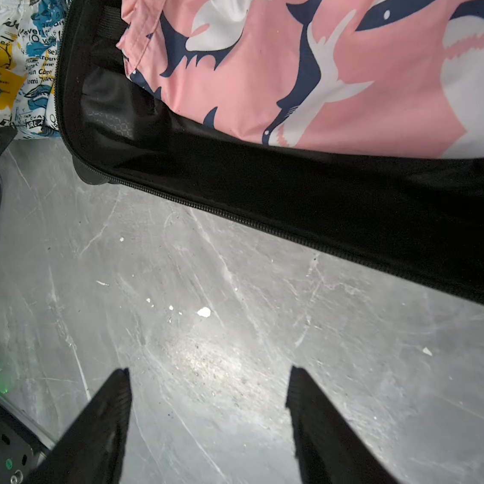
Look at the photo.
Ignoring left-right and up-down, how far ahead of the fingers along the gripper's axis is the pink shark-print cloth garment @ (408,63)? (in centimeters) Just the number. 13.0
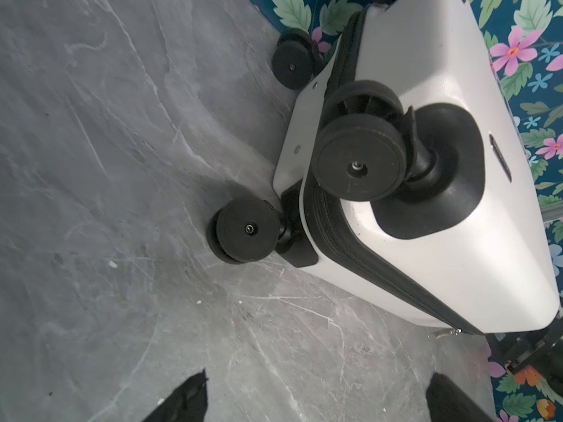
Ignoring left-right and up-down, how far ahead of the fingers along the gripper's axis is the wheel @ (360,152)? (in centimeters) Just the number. 9.6
